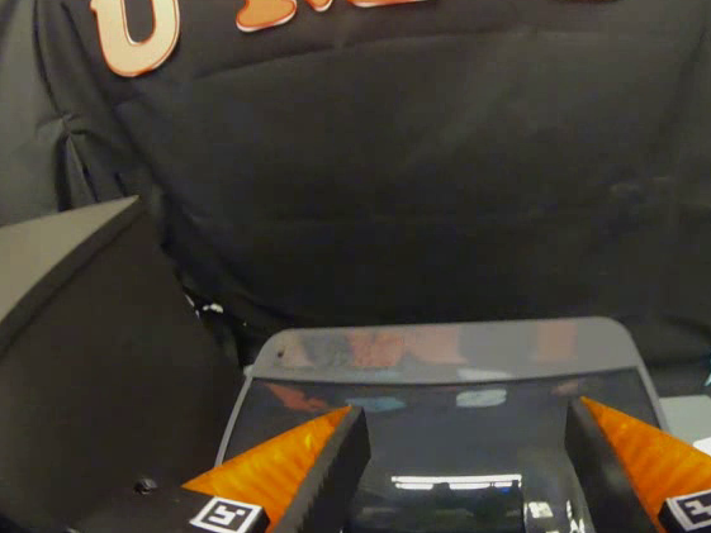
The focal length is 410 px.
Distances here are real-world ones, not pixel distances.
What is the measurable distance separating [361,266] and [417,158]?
1.124 feet

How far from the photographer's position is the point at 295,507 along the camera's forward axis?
8.8cm

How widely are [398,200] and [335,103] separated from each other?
26.0cm

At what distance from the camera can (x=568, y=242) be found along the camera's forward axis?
2.567 feet

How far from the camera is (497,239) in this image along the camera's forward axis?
2.712 ft

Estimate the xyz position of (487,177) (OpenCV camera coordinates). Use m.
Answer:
(0.245, -0.194, 0.741)

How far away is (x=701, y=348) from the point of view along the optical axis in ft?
2.760

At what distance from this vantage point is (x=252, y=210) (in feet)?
3.195

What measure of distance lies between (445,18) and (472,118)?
216mm

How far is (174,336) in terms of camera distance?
36.3cm

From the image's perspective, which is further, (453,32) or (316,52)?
(316,52)

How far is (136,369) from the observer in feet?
1.002

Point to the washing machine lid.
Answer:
(456, 410)

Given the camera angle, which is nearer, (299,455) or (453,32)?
(299,455)

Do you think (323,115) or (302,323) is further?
(302,323)

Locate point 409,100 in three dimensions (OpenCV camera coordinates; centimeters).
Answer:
(8.4, -34.0, 68.6)

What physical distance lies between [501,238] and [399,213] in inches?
8.70

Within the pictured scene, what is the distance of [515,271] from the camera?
34.19 inches
